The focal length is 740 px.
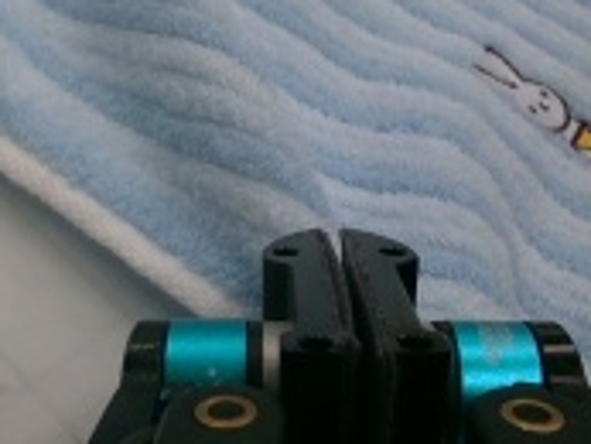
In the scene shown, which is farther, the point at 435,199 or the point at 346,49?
the point at 346,49

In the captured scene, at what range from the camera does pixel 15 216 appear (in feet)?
0.38

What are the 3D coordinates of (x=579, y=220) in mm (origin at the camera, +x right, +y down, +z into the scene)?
(62, 0, 165)

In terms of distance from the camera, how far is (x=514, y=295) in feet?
0.43

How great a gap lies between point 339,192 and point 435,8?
0.10 metres

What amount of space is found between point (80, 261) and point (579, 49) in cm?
16.6

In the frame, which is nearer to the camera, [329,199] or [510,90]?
[329,199]

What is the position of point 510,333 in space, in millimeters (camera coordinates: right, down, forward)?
(23, 12, 81)

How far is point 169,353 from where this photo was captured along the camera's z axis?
7.7 cm

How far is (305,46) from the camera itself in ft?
0.59

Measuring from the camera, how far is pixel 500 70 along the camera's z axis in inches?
7.90

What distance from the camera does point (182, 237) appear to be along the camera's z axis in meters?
0.11

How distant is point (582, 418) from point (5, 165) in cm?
8.9

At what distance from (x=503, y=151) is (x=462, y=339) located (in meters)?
0.10

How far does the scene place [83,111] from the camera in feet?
0.42

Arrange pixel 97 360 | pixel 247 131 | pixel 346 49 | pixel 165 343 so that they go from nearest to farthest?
1. pixel 165 343
2. pixel 97 360
3. pixel 247 131
4. pixel 346 49

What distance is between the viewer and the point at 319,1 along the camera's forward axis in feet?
0.65
